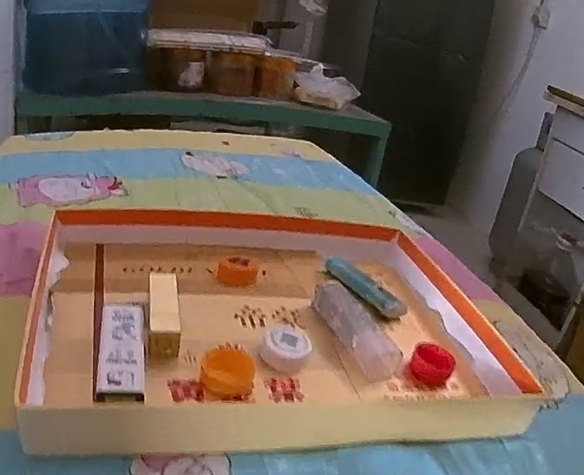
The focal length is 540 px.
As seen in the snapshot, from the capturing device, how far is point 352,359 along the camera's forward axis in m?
0.33

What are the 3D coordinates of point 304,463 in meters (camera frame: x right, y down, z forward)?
(0.008, 0.109, 0.244)

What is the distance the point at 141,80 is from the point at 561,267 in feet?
4.31

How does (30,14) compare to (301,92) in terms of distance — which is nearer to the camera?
(30,14)

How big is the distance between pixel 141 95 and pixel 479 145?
1.86 metres

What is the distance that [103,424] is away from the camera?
0.692 feet

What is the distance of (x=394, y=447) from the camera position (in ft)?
0.87

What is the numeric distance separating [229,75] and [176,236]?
81.5 cm

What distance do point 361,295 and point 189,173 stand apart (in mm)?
305

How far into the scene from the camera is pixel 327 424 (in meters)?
0.25

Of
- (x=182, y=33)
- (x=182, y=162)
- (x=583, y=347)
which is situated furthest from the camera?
(x=583, y=347)

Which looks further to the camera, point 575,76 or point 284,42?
point 284,42

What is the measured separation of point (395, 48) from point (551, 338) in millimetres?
1280

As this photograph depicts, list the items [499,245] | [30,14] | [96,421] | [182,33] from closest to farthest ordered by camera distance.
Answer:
[96,421] → [30,14] → [182,33] → [499,245]

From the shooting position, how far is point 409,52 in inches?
84.12

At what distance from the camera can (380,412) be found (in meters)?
0.26

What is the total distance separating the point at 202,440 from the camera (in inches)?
9.13

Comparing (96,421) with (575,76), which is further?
(575,76)

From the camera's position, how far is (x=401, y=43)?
82.94 inches

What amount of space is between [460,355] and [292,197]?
0.971ft

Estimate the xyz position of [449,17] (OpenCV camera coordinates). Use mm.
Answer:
(697, -982, 2111)

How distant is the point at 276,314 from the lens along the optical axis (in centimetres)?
35.7

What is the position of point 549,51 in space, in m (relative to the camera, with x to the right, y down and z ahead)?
(1.136, -0.884, 2.065)
